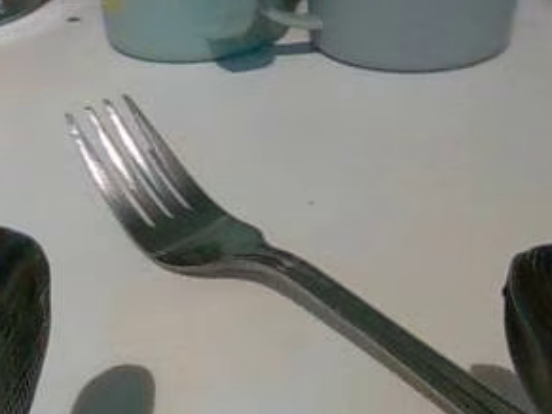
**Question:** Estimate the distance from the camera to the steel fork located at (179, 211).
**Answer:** 20.6 cm

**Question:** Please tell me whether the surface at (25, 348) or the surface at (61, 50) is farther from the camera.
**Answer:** the surface at (61, 50)

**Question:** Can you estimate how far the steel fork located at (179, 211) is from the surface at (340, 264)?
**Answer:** 4.7 cm

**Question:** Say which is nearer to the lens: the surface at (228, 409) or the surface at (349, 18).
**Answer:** the surface at (228, 409)

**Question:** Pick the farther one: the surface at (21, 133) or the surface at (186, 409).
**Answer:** the surface at (21, 133)

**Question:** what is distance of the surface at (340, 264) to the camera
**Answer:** 18.7 cm

